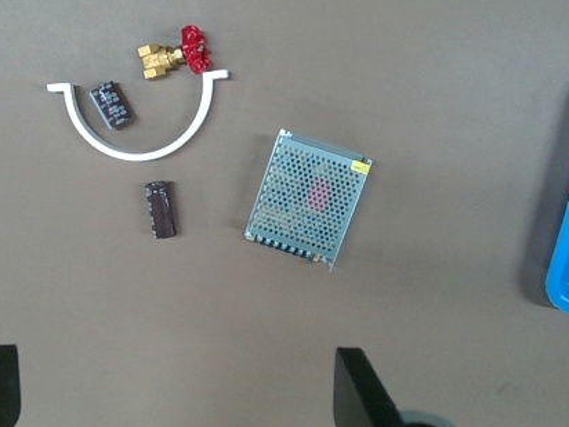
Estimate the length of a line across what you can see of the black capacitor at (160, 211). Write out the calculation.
Actual size ≈ 6.6 cm
Edge pixels: (157, 181), (163, 238)
Apparent size = √((163 - 157)² + (238 - 181)²) = 57 px
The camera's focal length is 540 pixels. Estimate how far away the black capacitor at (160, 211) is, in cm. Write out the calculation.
Distance = focal length · actual size / apparent size = 540 · 6.6 / 57 = 62.5 cm
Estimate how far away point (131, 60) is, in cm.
59.8
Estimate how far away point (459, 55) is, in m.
0.574
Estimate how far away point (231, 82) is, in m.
0.594
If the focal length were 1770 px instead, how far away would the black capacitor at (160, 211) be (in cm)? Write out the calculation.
Distance = focal length · actual size / apparent size = 1770 · 6.6 / 57 = 204.9 cm
